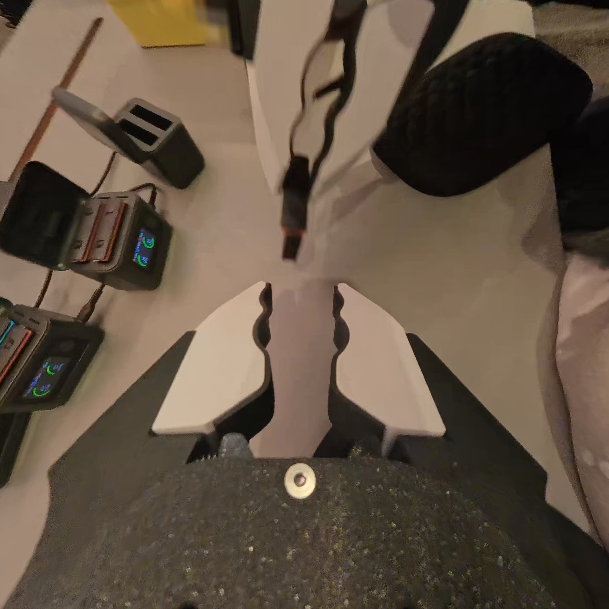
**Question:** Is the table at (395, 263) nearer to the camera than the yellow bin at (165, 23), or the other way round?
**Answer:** the table

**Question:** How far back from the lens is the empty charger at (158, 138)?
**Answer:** 0.238 m

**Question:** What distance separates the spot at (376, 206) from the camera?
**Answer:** 0.238 m

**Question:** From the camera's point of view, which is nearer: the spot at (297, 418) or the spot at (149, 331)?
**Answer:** the spot at (297, 418)

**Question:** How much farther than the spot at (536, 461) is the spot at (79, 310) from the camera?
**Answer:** 0.086 m

